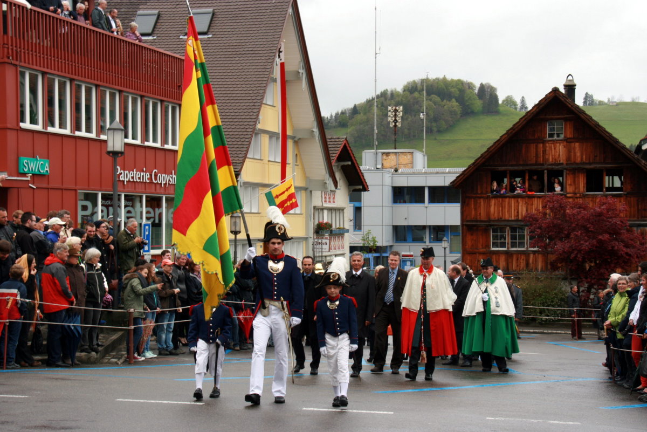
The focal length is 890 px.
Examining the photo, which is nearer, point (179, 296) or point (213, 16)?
point (179, 296)

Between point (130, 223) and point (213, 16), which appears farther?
point (213, 16)

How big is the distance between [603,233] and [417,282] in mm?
27317

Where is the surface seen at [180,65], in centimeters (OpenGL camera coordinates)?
(-491, 518, -3075)

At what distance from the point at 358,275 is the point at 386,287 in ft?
2.44

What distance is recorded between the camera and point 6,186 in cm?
2195

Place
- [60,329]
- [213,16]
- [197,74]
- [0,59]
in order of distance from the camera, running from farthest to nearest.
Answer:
[213,16]
[0,59]
[60,329]
[197,74]

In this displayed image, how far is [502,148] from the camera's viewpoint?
46.4m

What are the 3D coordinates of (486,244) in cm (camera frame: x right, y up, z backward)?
(858, -148, -4716)

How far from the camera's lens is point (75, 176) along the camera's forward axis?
24609 millimetres

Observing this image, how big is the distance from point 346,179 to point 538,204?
13.4 metres

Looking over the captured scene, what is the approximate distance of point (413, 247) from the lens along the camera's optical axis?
76.2 metres

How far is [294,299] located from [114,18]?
18.2 metres

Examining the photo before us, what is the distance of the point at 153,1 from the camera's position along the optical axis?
4378 cm

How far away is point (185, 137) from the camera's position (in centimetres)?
1170

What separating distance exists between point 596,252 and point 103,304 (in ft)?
92.4

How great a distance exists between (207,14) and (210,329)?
33225 mm

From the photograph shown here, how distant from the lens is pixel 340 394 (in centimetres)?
1095

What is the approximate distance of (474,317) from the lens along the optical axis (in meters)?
16.4

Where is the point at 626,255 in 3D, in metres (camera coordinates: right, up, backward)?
(13.43, -1.75, -39.62)

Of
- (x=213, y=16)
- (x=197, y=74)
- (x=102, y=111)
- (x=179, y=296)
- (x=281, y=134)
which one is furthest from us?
(x=213, y=16)

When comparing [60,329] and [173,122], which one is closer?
[60,329]

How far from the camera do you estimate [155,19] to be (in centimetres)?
4219
